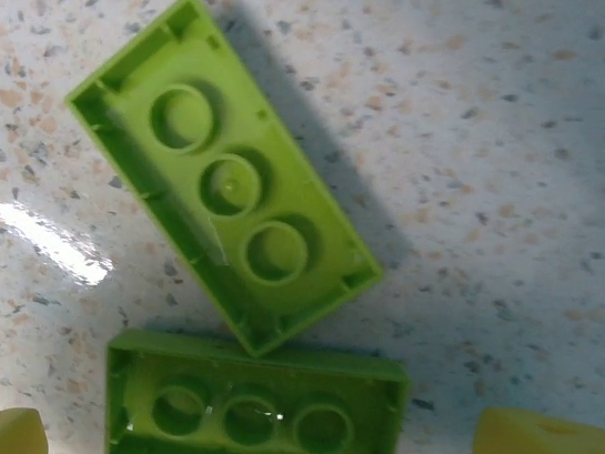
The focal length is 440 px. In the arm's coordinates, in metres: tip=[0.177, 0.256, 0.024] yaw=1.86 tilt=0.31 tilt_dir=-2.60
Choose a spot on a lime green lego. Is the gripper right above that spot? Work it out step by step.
Lime green lego: at (174, 109)
Going straight down, the gripper lands at: (258, 422)
Gap right in the picture ≈ -0.016 m
Gap up in the picture ≈ 0.067 m
Picture right, in the arm's axes = (cos(yaw), sin(yaw)) = (cos(1.86), sin(1.86)) = (-0.285, 0.958)
Picture up, in the arm's axes = (-sin(yaw), cos(yaw)) = (-0.958, -0.285)
Move = gap right * picture right + gap up * picture up = -0.016 * (-0.285, 0.958) + 0.067 * (-0.958, -0.285) = (-0.060, -0.034) m
Target = tip + move = (0.177, 0.256) + (-0.060, -0.034) = (0.117, 0.222) m
Distance to move = sqrt((-0.060)^2 + (-0.034)^2) = 0.069 m
Lined up (within 0.02 m)? 0.069 >= 0.02, so no
